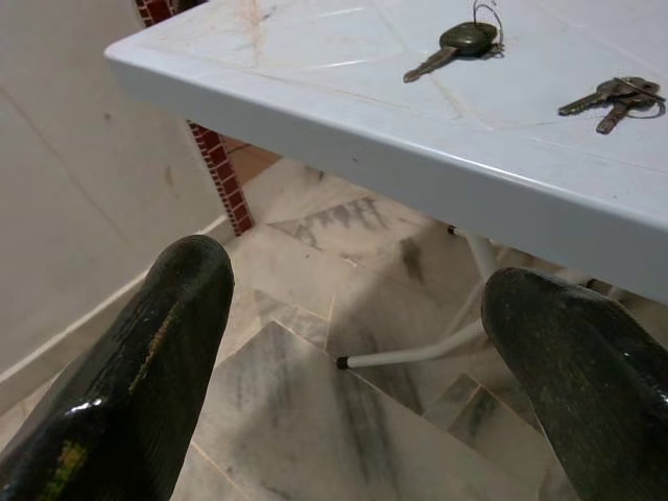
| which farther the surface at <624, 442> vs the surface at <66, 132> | The surface at <66, 132>. |
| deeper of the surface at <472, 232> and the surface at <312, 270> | The surface at <312, 270>. |
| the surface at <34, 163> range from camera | 0.860 meters. |
